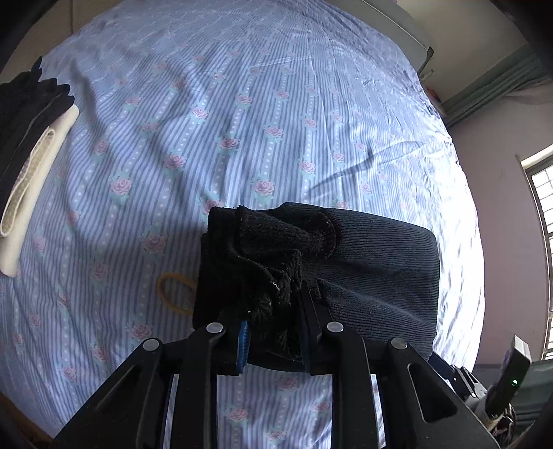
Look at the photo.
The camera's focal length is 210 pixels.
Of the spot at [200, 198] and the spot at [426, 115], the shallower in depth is the spot at [200, 198].
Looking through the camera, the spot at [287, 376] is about 19.7 cm away.
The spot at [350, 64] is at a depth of 43.6 cm.
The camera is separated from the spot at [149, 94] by 21.0 cm.
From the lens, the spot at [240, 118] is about 25.0 cm away.
